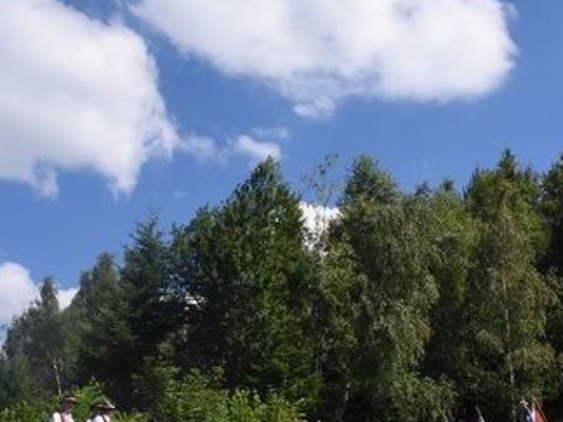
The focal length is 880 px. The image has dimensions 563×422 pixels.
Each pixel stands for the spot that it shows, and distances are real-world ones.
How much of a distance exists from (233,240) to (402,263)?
784cm

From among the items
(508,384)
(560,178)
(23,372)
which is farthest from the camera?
(23,372)

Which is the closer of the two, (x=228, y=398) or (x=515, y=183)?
(x=228, y=398)

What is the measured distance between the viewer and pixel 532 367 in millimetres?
38200

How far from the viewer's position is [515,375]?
38.8 meters

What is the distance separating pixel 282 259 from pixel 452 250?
7896 millimetres

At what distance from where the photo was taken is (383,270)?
1503 inches

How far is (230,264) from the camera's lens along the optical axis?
40.2m

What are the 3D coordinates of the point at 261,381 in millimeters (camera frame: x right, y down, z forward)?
(-850, 7341, 37803)

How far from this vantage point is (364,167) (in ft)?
141

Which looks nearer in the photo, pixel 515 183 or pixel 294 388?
pixel 294 388

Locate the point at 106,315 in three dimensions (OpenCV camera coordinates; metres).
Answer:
(-9.32, 5.62, 47.78)

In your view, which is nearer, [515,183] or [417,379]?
[417,379]

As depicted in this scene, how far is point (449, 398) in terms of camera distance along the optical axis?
37.5 meters

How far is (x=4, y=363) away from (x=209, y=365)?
25.6 m

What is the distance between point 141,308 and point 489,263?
18234 millimetres

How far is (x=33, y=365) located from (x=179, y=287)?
2911cm

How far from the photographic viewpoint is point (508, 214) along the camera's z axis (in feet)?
130

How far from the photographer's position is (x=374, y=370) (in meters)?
36.7

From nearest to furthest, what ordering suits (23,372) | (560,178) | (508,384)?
(508,384)
(560,178)
(23,372)

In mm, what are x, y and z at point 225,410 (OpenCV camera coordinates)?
(-1862, 6631, 29140)

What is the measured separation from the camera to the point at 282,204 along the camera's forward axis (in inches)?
1680

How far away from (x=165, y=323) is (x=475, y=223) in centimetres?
1628
